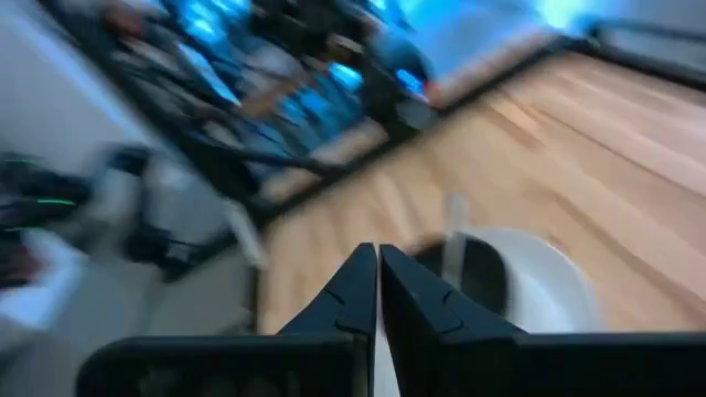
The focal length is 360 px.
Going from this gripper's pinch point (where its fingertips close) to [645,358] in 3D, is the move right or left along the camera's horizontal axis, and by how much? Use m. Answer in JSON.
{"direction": "right", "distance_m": 0.019}

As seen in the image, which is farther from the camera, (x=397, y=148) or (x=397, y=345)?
(x=397, y=148)

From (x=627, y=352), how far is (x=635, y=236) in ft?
1.48

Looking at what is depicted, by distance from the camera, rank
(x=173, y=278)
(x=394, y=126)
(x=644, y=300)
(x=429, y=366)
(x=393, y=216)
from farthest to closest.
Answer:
(x=173, y=278), (x=394, y=126), (x=393, y=216), (x=644, y=300), (x=429, y=366)

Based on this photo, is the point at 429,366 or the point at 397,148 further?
the point at 397,148

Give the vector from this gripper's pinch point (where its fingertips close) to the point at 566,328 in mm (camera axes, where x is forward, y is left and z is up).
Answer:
(236, -199, -108)

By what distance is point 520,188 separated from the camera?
1.684 ft

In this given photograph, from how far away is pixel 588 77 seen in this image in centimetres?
60.0

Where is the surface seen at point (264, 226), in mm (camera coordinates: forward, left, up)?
(799, 193, -63)

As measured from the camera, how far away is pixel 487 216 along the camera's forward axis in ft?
1.66

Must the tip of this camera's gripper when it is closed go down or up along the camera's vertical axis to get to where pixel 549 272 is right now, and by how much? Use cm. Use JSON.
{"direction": "down", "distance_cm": 6.2}

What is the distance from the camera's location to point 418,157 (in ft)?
2.26

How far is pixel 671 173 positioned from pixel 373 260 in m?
0.49

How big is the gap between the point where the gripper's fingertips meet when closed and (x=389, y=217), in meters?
0.50

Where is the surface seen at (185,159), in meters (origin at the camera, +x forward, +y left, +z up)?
(0.681, 0.315, 0.074)

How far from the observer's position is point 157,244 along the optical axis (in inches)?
32.16

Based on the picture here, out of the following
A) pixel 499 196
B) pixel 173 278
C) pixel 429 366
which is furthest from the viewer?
pixel 173 278

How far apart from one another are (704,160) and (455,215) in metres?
0.29

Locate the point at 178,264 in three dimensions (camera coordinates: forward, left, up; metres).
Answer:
(0.835, 0.404, -0.154)

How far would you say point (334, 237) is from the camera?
64.6cm

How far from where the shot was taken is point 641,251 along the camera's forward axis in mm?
372

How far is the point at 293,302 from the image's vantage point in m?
0.58

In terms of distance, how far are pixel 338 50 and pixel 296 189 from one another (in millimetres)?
382

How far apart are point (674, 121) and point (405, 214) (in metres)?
0.38

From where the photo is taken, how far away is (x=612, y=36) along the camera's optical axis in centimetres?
63.7

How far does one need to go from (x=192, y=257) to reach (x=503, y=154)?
0.70m

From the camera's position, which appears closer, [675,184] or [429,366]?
[429,366]
